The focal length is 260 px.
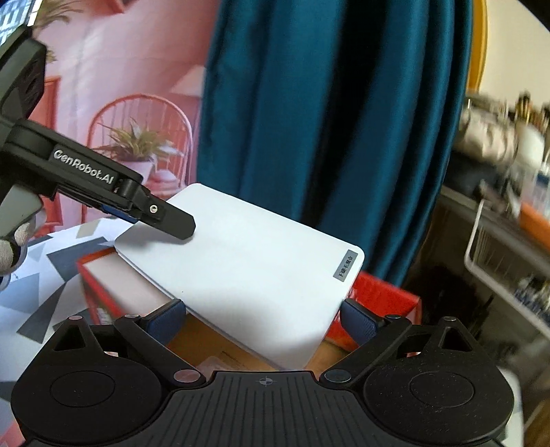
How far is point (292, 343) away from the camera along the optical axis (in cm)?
12.0

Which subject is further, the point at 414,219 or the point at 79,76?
the point at 79,76

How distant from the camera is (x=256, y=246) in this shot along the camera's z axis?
165 mm

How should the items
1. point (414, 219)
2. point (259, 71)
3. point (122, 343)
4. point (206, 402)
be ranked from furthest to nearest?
point (414, 219) > point (259, 71) > point (122, 343) > point (206, 402)

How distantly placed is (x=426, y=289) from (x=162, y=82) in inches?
43.46

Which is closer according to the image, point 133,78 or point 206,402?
point 206,402

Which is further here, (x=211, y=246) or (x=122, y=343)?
(x=211, y=246)

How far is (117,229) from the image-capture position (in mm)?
506

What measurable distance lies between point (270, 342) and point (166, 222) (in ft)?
0.31

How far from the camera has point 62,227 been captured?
2.567 ft

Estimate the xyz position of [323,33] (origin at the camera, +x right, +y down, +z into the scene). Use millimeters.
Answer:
(90, -311, 285)

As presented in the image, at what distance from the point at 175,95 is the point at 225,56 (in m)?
0.50

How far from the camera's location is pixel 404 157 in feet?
1.20

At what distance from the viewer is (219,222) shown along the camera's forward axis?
0.17 metres

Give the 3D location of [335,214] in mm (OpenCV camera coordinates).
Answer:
(125, -45, 435)

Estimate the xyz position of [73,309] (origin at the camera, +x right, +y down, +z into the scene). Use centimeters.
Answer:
(-27.6, 10.0, 28.9)

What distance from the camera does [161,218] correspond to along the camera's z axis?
149 mm

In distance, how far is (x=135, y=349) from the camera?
6.4 centimetres

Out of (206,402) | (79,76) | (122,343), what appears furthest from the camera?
(79,76)

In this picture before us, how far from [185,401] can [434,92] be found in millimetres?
471

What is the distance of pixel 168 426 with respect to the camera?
0.04 metres

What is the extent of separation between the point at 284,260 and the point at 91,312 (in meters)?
0.21

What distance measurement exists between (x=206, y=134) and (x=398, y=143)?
1.157 ft
